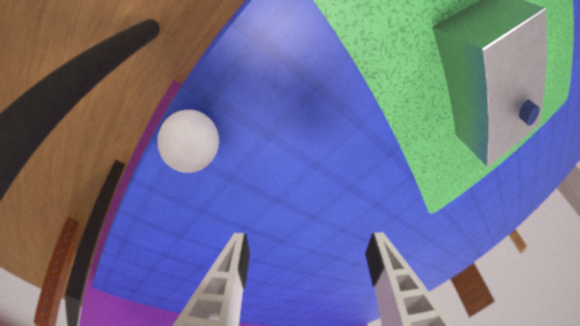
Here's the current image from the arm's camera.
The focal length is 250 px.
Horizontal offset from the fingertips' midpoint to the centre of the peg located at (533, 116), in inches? 7.7
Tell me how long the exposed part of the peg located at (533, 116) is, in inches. 0.4
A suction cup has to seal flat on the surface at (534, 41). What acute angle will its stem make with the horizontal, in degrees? 90
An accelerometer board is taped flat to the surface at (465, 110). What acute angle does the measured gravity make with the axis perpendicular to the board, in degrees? 90
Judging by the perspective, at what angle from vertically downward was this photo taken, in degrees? 41
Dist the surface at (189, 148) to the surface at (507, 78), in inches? 8.1
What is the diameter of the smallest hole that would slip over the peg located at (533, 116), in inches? 0.7
